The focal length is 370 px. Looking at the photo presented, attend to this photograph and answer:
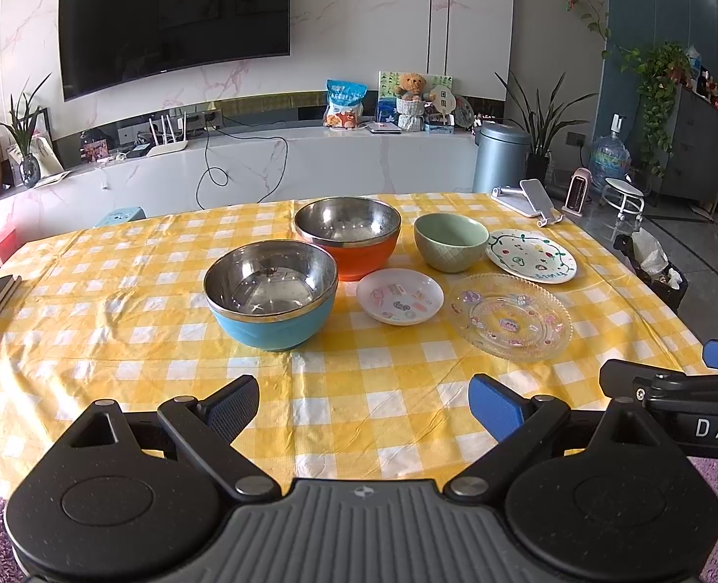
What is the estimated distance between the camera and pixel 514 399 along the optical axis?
108 millimetres

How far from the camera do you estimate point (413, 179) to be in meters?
1.644

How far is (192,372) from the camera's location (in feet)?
1.011

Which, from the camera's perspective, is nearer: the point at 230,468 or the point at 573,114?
the point at 230,468

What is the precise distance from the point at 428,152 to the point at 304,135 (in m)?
0.566

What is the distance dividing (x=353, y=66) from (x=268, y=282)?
1.563 m

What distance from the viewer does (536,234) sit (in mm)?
547

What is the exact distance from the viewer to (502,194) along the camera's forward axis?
0.657 m

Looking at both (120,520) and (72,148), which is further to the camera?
(72,148)

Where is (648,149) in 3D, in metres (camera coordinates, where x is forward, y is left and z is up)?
(1.810, -2.006, 0.991)

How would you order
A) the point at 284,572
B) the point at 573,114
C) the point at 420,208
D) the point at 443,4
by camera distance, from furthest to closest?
the point at 573,114
the point at 443,4
the point at 420,208
the point at 284,572

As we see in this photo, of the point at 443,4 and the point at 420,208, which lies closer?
the point at 420,208

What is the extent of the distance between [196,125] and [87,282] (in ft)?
4.538

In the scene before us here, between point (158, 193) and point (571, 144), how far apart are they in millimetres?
2354

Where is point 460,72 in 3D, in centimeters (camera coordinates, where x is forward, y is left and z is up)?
(158.3, -51.4, 111.8)

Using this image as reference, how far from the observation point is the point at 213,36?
1.218 meters

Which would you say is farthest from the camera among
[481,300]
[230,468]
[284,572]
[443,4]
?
[443,4]

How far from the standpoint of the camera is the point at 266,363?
323mm

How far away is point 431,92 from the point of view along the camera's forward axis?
5.151 feet

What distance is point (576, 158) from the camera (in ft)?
6.459

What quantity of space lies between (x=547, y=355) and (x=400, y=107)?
1.537m

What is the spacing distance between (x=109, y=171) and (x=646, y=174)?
2835mm

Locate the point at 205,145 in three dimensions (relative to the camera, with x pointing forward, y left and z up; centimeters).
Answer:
(140.5, 66.5, 63.4)
